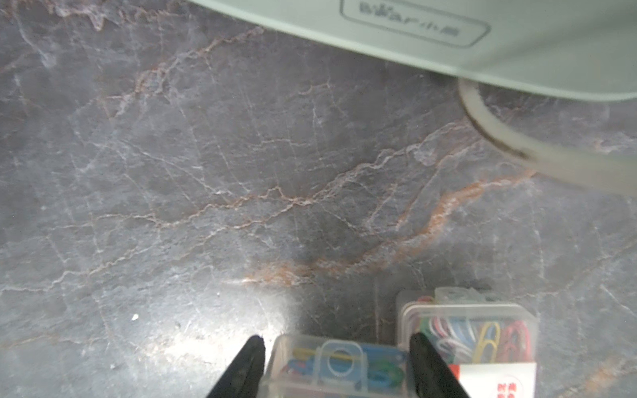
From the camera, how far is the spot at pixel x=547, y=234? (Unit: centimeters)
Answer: 11.7 cm
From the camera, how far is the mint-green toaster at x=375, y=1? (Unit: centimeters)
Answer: 6.5 cm
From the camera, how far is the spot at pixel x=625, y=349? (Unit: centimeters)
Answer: 12.3 cm
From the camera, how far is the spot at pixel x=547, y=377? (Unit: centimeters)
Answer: 12.6 cm
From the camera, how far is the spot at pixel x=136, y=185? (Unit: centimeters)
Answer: 12.1 cm
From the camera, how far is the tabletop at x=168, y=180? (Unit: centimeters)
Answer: 12.0 cm
